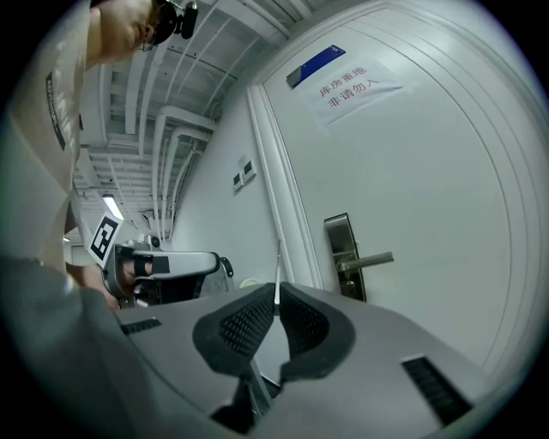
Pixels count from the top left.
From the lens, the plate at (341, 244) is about 0.33 m away.
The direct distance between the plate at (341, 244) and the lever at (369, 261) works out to 0.10 m.
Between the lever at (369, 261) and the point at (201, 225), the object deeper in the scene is the point at (201, 225).
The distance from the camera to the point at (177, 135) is 0.92 m.
